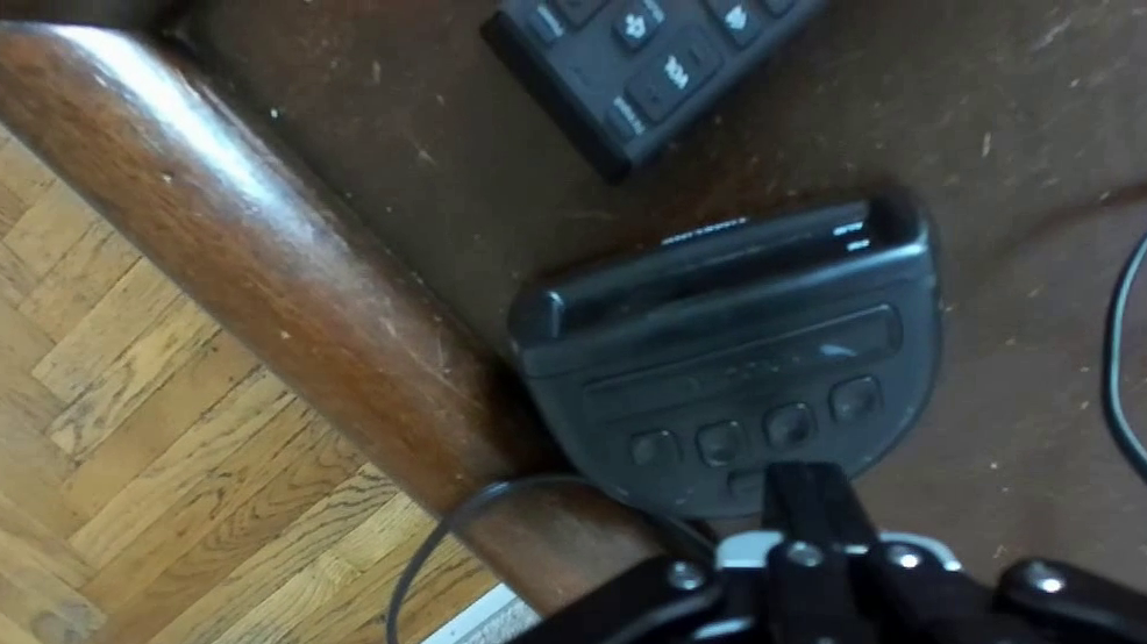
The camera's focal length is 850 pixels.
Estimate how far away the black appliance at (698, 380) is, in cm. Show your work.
True size ≈ 8.8 cm
Endpoints: (552, 432), (939, 297)
Size in the image = √((939 − 552)² + (432 − 297)²) = 410 px
Depth = focal length × true size ÷ size in the image = 850 × 8.8 ÷ 410 = 18.2 cm
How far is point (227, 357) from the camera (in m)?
0.947
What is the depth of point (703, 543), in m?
0.239
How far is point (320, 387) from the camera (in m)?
0.199
